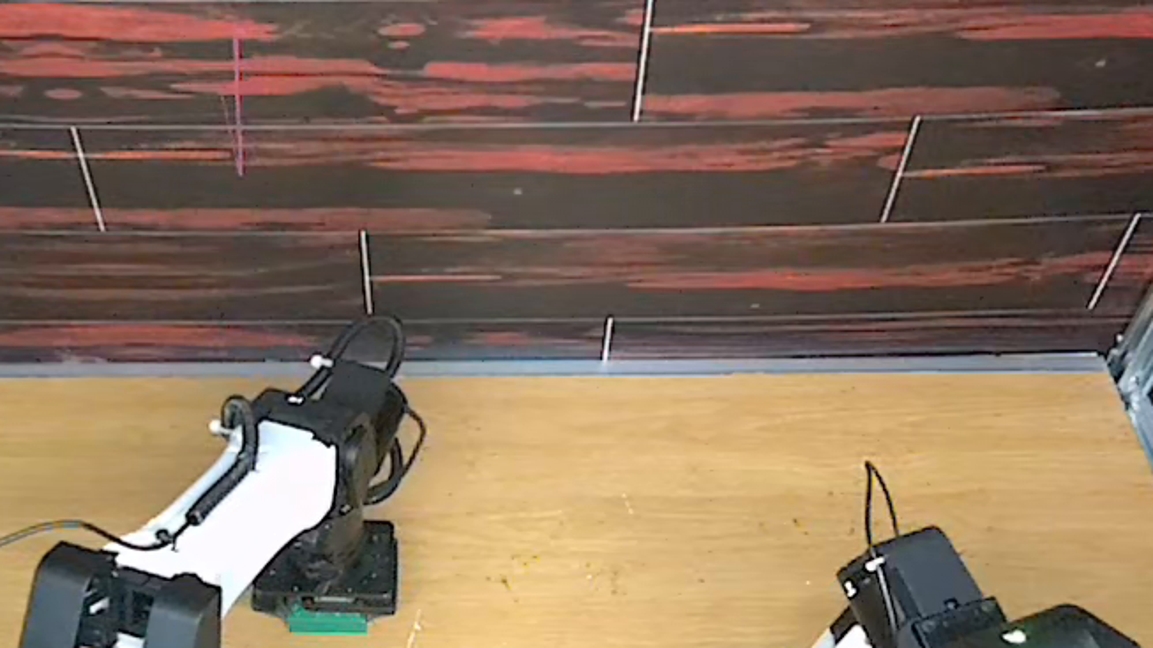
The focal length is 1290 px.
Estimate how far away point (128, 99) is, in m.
1.014
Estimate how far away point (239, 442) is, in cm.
77.2
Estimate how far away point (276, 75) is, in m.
1.004
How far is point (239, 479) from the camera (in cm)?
72.8
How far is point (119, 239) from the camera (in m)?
1.126
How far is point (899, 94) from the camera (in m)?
1.015
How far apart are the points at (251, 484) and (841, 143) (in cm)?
60.2
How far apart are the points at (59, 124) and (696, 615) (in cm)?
65.1
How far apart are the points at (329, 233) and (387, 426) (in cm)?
27.8
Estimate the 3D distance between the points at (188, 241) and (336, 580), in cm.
36.7
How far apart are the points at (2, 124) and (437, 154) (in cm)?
35.1
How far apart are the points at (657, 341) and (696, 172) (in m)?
0.206
